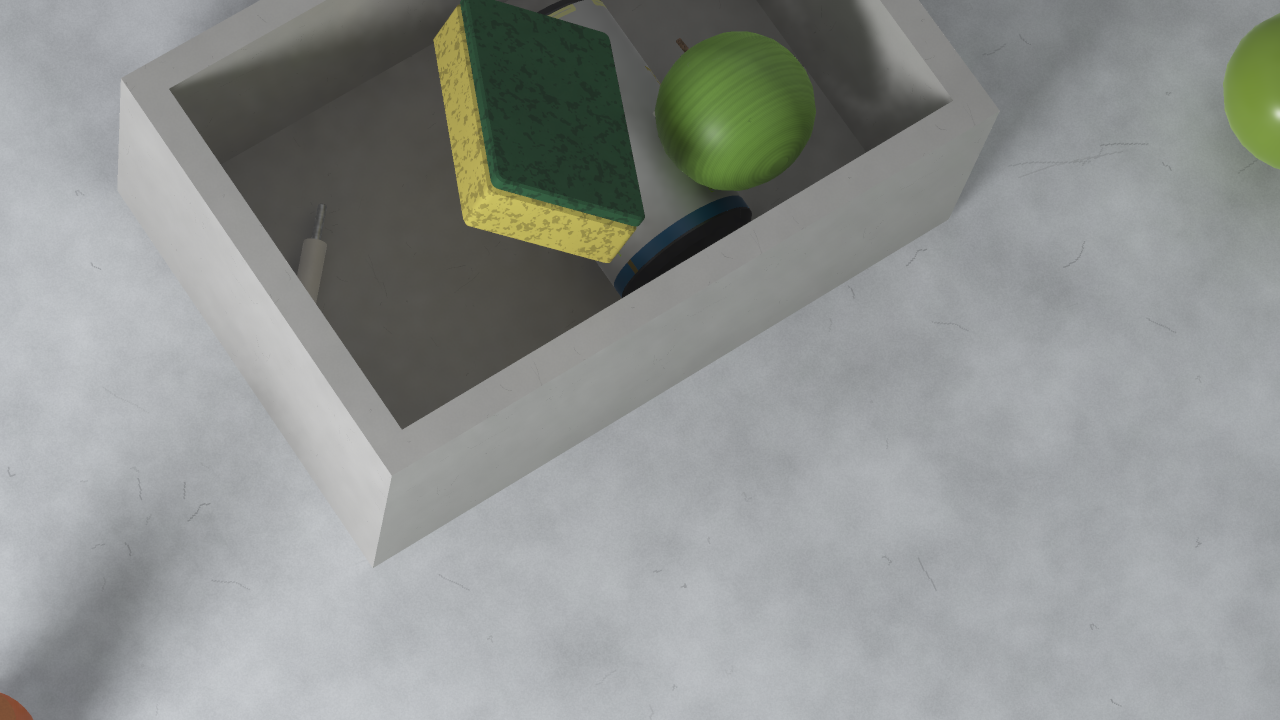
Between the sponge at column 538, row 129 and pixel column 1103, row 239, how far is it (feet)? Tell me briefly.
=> Roughly 1.0 feet in a straight line.
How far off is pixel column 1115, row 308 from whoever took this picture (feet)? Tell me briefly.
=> Around 6.8 feet.
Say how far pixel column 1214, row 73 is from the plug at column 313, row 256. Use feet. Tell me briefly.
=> Roughly 1.4 feet in a straight line.
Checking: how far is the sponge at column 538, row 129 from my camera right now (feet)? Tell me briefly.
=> 6.3 feet or so.
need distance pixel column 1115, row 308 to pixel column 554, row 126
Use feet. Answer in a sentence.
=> That's roughly 1.0 feet.
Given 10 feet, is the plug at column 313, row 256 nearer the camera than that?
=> Yep.
